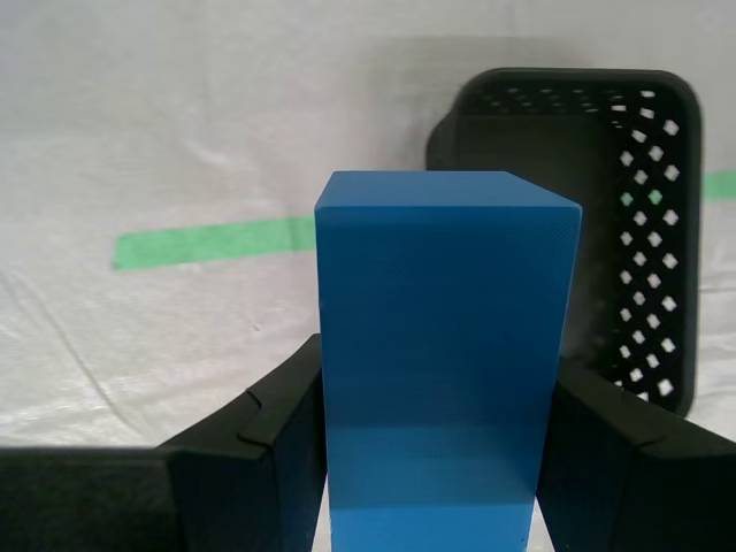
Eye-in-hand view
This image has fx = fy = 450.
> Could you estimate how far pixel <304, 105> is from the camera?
0.245 meters.
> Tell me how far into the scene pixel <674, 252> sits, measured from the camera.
0.246 meters.
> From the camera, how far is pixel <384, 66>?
0.251 meters.
